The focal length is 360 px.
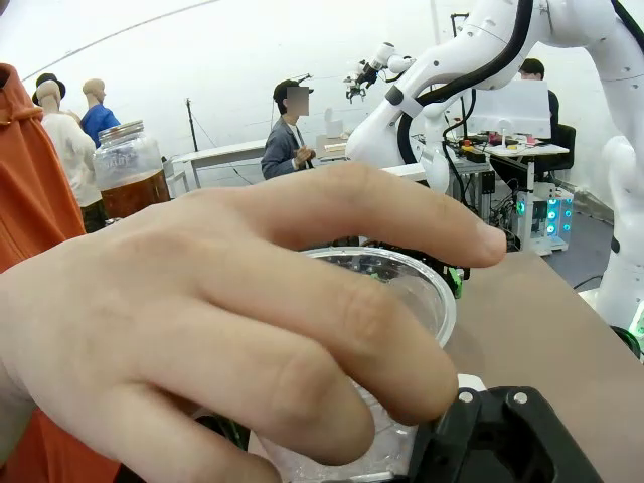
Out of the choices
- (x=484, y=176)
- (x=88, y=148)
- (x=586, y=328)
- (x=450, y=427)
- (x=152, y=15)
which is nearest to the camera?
(x=450, y=427)

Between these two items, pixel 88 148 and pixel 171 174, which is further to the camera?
pixel 171 174

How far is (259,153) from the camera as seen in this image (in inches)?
120.20

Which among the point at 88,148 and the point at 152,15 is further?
the point at 152,15

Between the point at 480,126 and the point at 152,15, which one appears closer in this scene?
the point at 480,126

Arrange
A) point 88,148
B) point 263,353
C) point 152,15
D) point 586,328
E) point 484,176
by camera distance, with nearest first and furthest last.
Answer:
point 263,353 → point 586,328 → point 88,148 → point 484,176 → point 152,15

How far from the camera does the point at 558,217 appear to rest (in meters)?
2.447

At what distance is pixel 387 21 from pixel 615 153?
3370 mm

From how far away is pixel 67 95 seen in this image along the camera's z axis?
3.230 metres

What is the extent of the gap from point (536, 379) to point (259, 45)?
3.738 meters

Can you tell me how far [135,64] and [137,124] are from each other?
360.4 centimetres

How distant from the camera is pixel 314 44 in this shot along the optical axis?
124.88 inches

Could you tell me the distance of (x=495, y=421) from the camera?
97 mm

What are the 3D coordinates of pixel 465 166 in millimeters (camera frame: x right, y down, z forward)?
(831, -584, 2086)

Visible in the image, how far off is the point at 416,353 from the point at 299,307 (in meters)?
0.031

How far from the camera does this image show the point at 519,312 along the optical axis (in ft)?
1.852

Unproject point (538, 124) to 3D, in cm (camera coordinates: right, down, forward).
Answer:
(128.2, -84.3, 187.5)

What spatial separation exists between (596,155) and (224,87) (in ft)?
12.826

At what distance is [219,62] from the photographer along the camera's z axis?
3229mm

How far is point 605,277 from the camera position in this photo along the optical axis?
62.9cm

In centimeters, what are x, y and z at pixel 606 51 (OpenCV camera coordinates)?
(43.4, -33.0, 38.0)

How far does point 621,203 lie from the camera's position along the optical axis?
547mm

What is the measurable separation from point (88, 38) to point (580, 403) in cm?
491.5
